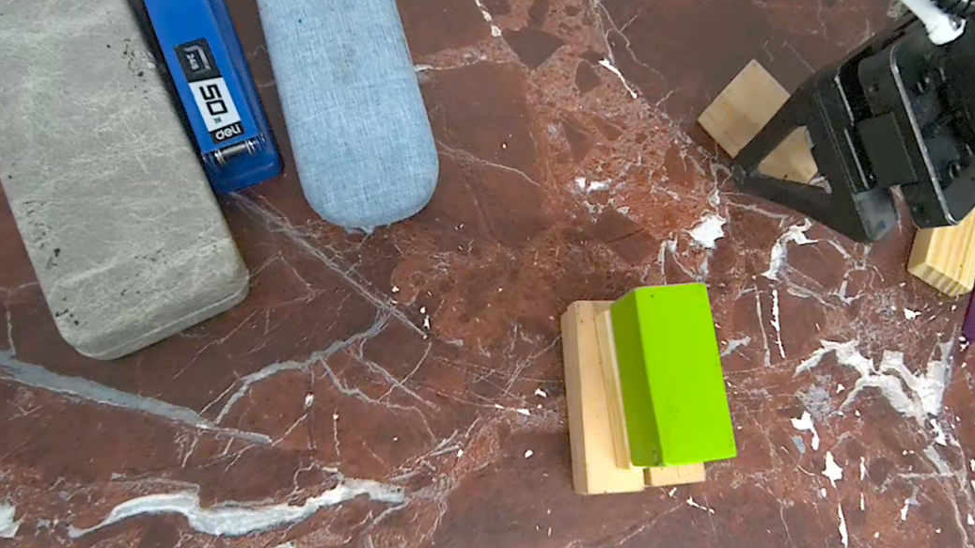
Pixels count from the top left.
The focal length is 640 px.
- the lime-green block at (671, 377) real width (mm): 37
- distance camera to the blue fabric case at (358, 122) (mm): 270
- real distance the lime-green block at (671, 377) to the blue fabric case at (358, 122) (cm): 16.0
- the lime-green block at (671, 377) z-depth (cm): 22.9
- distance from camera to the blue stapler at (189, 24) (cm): 26.0
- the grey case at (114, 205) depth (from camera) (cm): 24.5
